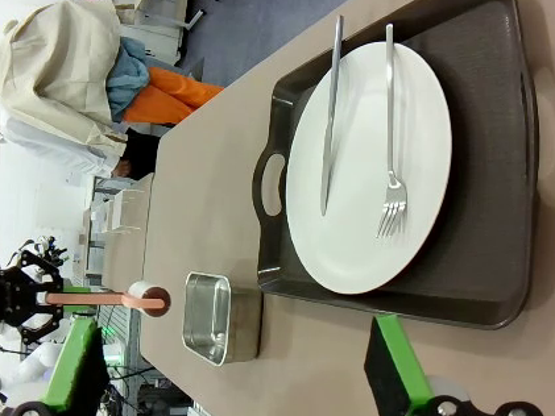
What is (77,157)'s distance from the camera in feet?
6.340

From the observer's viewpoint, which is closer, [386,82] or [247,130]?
[386,82]

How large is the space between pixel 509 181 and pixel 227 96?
636 mm

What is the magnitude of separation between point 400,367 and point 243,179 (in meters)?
0.682

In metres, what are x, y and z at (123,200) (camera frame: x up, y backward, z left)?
(0.037, -2.385, 0.793)

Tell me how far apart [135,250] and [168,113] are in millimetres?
670

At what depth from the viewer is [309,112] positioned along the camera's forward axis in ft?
1.879

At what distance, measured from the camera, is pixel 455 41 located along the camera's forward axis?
1.350 ft

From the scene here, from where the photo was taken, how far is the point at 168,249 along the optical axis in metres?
1.093

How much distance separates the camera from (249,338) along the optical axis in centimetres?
63.7

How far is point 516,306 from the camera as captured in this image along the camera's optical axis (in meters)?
0.310

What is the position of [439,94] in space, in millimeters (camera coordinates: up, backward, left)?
(98, -395, -142)

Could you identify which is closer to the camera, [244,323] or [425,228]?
[425,228]

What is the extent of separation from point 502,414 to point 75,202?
4807mm

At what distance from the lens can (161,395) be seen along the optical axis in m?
2.364

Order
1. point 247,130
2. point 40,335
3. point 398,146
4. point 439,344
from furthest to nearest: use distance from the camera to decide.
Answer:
point 247,130
point 40,335
point 398,146
point 439,344

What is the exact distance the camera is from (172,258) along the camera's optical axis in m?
1.058

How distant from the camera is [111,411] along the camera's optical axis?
2.137m

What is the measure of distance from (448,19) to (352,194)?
20.6cm

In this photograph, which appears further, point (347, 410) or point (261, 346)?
point (261, 346)

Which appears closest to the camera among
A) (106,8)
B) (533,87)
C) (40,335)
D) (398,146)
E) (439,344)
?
(533,87)

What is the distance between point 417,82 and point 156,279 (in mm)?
890

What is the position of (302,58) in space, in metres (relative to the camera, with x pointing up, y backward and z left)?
(0.213, -0.664, -0.037)
